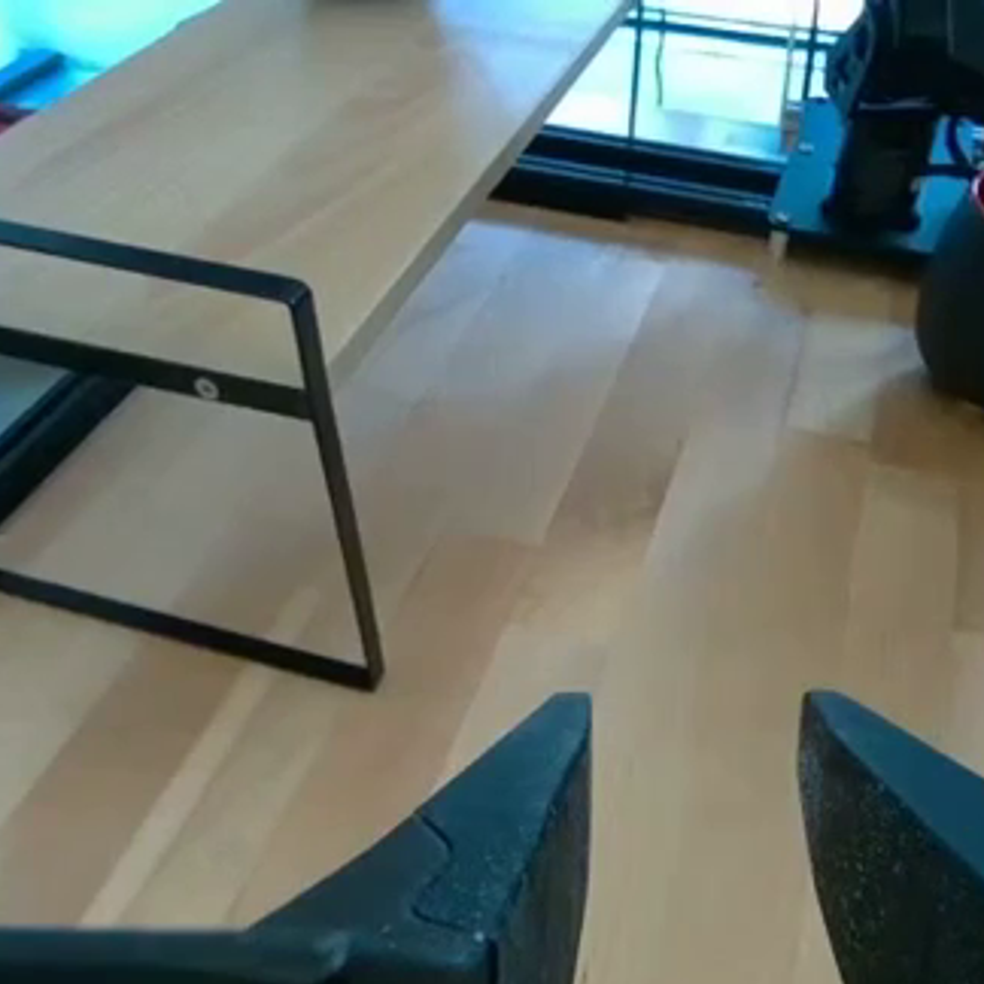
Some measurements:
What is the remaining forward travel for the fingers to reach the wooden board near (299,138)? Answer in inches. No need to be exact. 14 in.
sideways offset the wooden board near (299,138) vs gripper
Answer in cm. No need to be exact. 14 cm left.
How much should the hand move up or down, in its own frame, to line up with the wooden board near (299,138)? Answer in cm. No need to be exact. 8 cm up.
